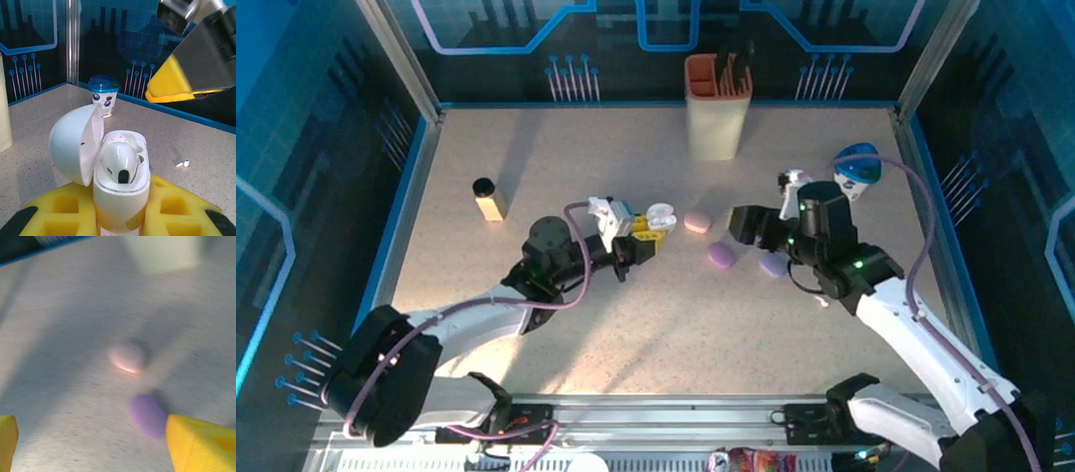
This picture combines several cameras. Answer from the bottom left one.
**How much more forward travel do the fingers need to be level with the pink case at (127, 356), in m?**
~0.205 meters

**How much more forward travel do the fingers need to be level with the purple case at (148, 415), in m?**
~0.126 meters

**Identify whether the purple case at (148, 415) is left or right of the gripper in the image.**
right

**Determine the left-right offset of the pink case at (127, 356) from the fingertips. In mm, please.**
57 millimeters right

